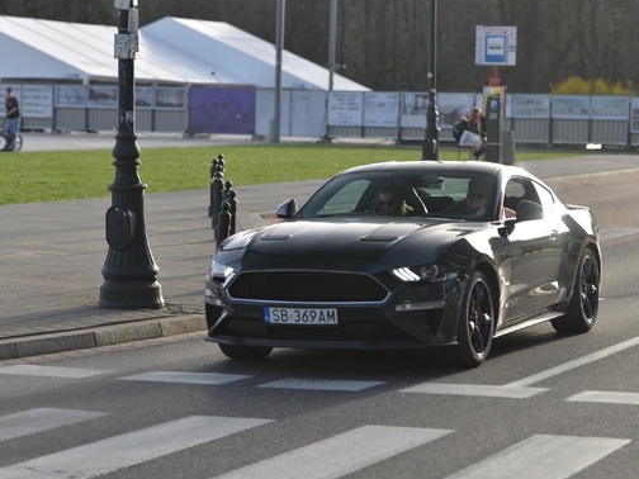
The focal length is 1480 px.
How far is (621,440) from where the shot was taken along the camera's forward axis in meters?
7.20

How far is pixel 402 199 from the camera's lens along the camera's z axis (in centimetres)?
1049

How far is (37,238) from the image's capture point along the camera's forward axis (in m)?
18.0

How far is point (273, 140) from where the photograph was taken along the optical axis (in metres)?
58.9

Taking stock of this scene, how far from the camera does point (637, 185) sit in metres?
34.9

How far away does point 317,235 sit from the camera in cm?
961

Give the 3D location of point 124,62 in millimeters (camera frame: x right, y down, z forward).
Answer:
(-1639, -1490, 12524)

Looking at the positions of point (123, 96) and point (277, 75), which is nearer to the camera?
point (123, 96)

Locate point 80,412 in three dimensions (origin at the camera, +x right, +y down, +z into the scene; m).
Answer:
(-1.31, 0.95, 8.16)

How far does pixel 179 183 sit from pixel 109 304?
61.4ft

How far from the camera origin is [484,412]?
8015mm

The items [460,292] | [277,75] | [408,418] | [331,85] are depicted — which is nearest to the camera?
[408,418]

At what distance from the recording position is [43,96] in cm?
6647

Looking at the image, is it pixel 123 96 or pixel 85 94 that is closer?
pixel 123 96

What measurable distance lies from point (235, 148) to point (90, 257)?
35197 mm

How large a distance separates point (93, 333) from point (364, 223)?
231 cm

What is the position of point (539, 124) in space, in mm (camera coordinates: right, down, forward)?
(8987, -4688, 60479)

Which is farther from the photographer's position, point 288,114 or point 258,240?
point 288,114

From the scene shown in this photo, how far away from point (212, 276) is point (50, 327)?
179cm

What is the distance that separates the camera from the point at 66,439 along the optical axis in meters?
7.38

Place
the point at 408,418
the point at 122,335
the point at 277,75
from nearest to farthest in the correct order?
the point at 408,418, the point at 122,335, the point at 277,75

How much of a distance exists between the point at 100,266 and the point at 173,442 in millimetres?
8053

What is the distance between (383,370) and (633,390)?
5.64 feet
